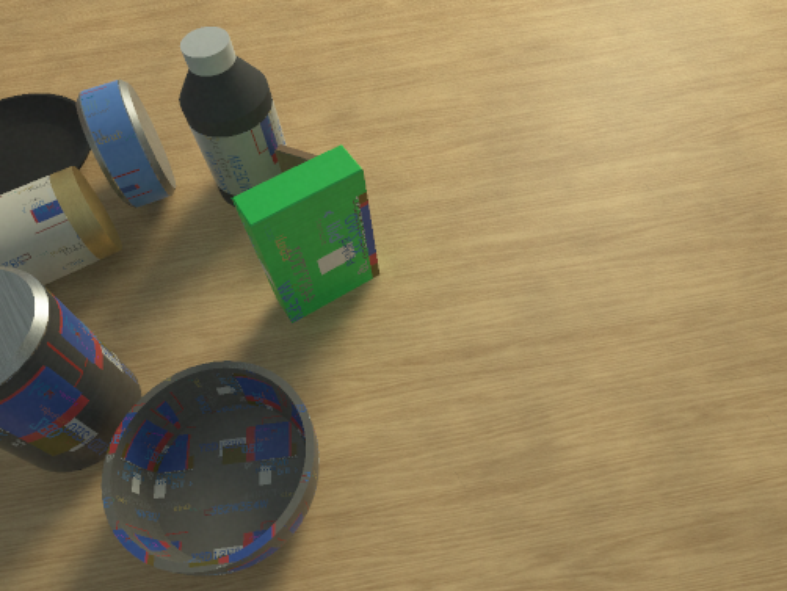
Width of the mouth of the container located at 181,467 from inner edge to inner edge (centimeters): 10
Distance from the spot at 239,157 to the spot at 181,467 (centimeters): 20
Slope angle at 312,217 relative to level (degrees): 90
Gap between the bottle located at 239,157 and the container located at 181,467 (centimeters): 15
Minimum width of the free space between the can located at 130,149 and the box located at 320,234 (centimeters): 11
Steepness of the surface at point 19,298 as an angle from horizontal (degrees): 0
